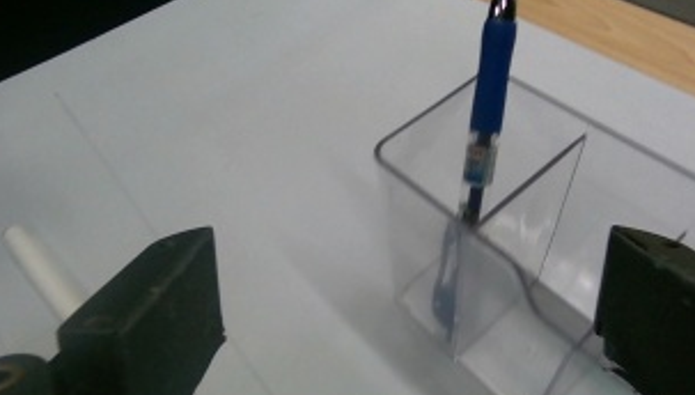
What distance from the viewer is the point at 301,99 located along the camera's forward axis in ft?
1.144

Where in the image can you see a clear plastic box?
(556, 251)

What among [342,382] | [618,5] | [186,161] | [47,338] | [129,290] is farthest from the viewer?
[618,5]

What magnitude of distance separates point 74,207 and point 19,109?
127 mm

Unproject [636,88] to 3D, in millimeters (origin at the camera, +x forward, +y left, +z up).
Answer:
(316, -185, 70)

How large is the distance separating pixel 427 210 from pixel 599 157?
63mm

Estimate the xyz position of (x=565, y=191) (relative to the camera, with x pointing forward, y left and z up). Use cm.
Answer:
(18.2, -8.1, 0.2)

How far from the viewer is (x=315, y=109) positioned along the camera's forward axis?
34.1cm

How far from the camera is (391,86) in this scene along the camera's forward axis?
347 millimetres

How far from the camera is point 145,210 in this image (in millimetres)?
301

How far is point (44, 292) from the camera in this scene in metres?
0.264

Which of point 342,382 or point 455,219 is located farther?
point 342,382

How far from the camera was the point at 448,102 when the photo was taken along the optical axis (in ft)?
0.588

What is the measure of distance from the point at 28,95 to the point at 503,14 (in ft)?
1.216

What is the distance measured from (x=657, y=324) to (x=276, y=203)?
9.16 inches

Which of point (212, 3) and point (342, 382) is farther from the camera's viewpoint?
point (212, 3)

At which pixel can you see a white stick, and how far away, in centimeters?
[47, 267], 27.2 centimeters

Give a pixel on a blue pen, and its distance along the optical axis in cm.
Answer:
(487, 90), 17.6 cm

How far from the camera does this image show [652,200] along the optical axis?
157 mm

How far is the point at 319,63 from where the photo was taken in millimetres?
373
